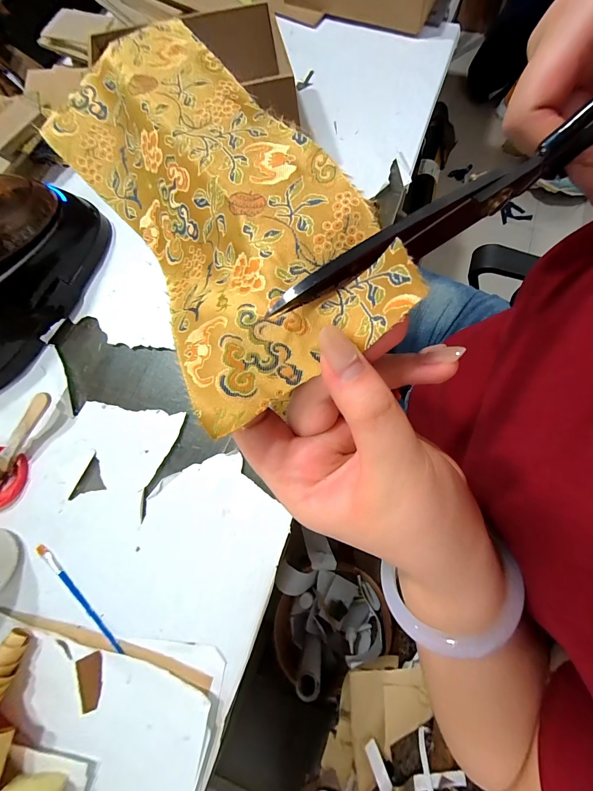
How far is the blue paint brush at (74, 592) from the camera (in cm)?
32.1
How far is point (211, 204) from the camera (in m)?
0.128
